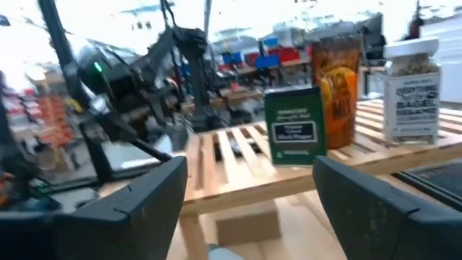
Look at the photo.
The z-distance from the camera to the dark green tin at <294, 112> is 23.5 cm.
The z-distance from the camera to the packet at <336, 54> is 25.8 cm.
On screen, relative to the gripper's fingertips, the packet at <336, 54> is higher.
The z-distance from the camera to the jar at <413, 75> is 23.4 cm.
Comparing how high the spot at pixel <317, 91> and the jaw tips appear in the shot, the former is higher.
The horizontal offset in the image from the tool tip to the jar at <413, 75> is 17.4 cm to the right.
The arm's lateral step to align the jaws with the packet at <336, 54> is 10.7 cm to the right.
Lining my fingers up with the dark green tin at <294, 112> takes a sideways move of 5.4 cm to the right.
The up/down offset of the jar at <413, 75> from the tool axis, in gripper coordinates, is 2.5 cm up.
